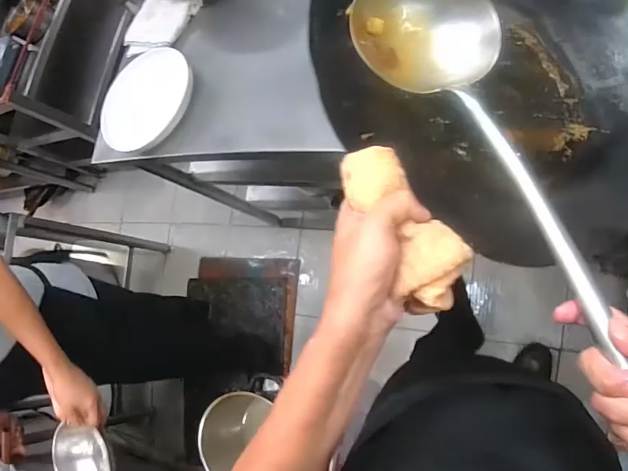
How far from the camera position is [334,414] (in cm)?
36.5

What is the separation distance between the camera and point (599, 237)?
492 mm

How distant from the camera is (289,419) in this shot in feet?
1.162

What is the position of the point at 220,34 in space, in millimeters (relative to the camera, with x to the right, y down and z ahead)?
(-210, -431, 964)

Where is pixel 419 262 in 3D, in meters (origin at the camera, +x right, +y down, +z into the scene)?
(0.078, 0.019, 0.355)

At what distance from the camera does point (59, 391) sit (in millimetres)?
779

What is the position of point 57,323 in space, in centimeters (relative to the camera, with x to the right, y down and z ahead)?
(-128.8, 36.8, 215.1)

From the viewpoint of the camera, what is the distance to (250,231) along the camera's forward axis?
1887 mm

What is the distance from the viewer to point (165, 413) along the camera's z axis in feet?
6.331

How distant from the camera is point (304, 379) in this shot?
354mm

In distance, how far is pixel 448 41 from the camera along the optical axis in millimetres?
434

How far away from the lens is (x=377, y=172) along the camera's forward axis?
15.34 inches
